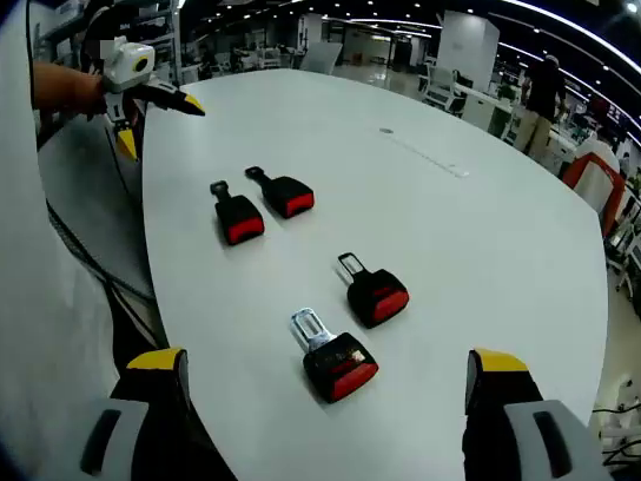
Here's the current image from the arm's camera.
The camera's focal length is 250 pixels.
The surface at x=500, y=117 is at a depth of 264.2 centimeters.
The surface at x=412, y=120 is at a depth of 81.3 centimeters.
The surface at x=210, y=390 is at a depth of 18.0 centimeters.
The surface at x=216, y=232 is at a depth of 32.5 centimeters.
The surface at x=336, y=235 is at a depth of 34.4 centimeters.
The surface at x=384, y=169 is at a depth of 50.4 centimeters.
